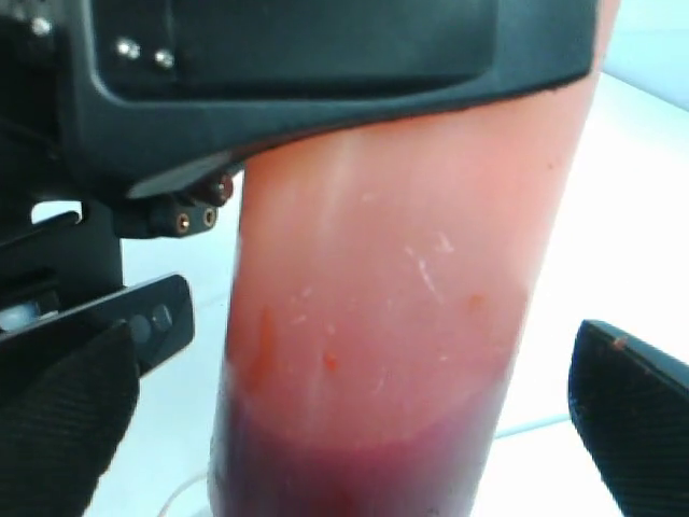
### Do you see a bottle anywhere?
yes

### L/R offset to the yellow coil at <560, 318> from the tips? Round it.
no yellow coil in this image

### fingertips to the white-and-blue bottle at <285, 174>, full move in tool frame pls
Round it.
not visible

